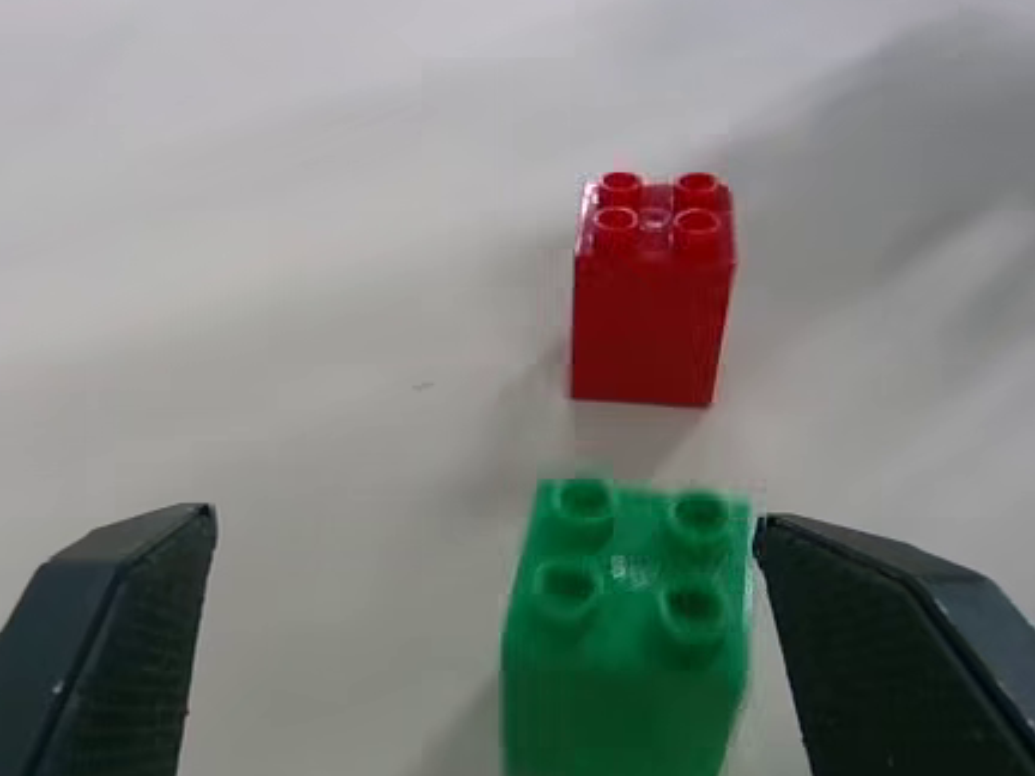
Operator: I'd like to know the width of the red cube seen at (655, 291). Use centimeters.
Robot: 3.1 cm
Operator: Roughly how long would you say the red cube seen at (655, 291) is, in centimeters?
Robot: 4.7 cm
Operator: quick check: the green cube seen at (626, 671) or the red cube seen at (655, 291) closer to cam?
Robot: the green cube
